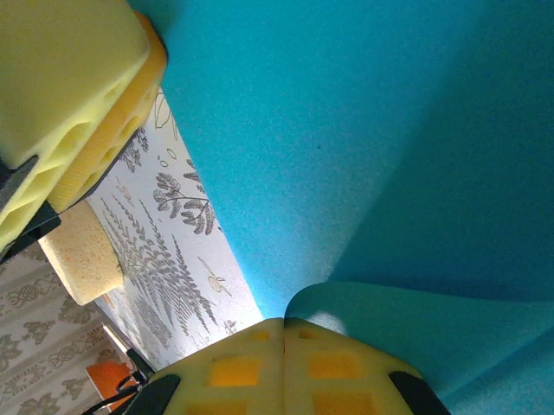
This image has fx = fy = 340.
Distance from camera to the point at 486,214: does it exceed 70 mm? Answer in JSON.

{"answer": false}

How much distance separates the camera from the point at 185,237, in mm? No need to be exact. Answer in JSON.

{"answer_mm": 144}

Tell me if the point at 169,129 is nearer to the camera than 240 mm. Answer in JSON.

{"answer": true}

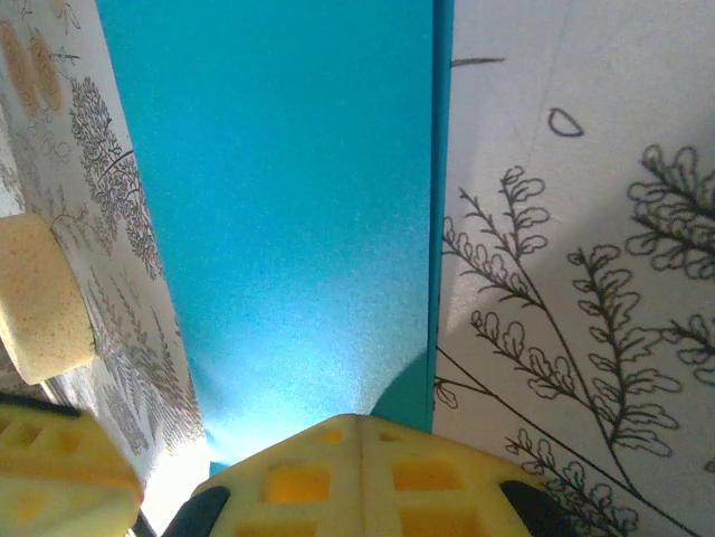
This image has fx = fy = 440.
Distance from camera to the point at 273,177: does it exceed 60 mm? Answer in JSON.

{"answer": true}

How much distance separates the camera from the point at 123,157, in mm? No need to be exact. Answer in JSON.

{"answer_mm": 126}

Tell me if the point at 533,22 is nearer to the camera than 20 mm. Answer in JSON.

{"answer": false}

